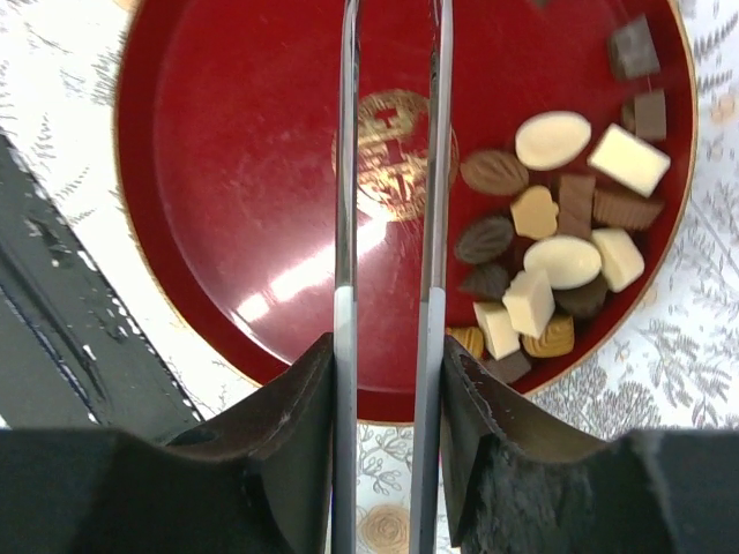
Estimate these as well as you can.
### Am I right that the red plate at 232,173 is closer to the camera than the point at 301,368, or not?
nope

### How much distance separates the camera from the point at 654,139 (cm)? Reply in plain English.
The estimated depth of the point at 654,139 from the camera is 24.6cm.

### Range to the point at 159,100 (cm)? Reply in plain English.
The distance between the lens and the point at 159,100 is 28.9cm.

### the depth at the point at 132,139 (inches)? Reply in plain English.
Seen from the camera, the point at 132,139 lies at a depth of 11.1in.

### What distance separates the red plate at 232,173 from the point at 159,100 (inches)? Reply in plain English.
Taking depth into account, the red plate at 232,173 and the point at 159,100 are 2.2in apart.

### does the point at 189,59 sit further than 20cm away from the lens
yep

